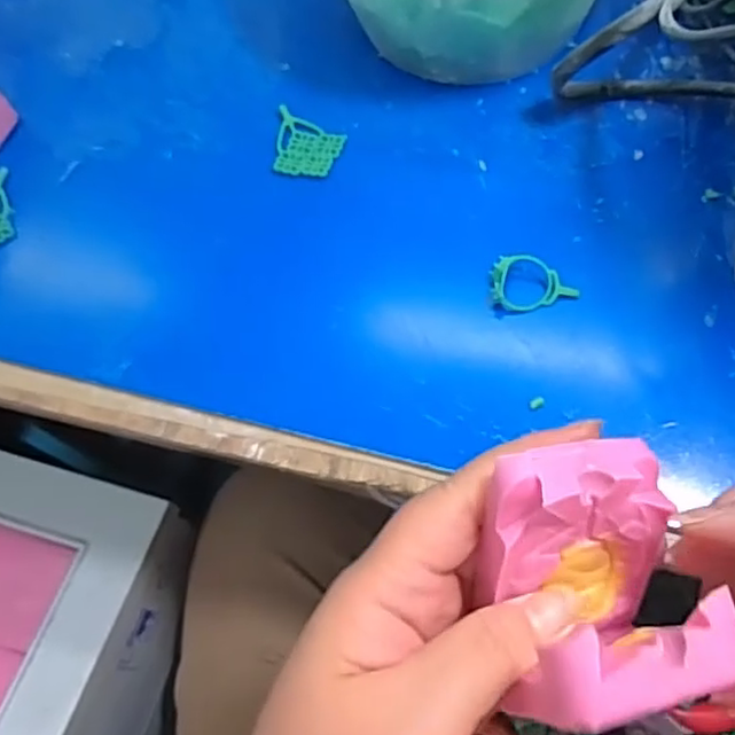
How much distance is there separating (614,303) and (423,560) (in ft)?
0.491

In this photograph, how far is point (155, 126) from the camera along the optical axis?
1.167ft

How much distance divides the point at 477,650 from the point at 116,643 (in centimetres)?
31.5

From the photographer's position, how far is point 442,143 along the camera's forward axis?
333 millimetres

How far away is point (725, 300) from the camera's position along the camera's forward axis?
0.926 ft

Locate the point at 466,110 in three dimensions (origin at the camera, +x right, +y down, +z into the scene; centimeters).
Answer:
(4.7, -12.4, 33.8)

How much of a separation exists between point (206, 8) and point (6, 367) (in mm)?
210

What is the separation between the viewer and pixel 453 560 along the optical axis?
19.3 cm

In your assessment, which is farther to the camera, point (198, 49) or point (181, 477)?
point (181, 477)

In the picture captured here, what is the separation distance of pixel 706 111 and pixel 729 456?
168mm

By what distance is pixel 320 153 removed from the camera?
0.336m

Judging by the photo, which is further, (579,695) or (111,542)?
(111,542)

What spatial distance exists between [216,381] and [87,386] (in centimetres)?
5.3

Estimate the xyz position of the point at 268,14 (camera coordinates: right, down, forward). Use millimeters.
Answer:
(-52, -187, 377)

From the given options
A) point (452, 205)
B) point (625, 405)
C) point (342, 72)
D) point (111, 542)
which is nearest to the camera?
point (625, 405)

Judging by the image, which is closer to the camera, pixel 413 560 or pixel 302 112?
pixel 413 560

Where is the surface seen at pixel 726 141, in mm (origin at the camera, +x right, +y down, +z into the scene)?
(166, -104, 313)

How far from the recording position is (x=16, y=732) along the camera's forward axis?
1.345ft

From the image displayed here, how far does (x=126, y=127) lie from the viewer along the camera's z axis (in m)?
0.357

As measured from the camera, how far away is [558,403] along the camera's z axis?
0.902 ft

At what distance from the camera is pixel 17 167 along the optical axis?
355mm

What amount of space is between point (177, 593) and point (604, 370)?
1.100ft

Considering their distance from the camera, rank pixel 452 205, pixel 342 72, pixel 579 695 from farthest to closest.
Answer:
1. pixel 342 72
2. pixel 452 205
3. pixel 579 695
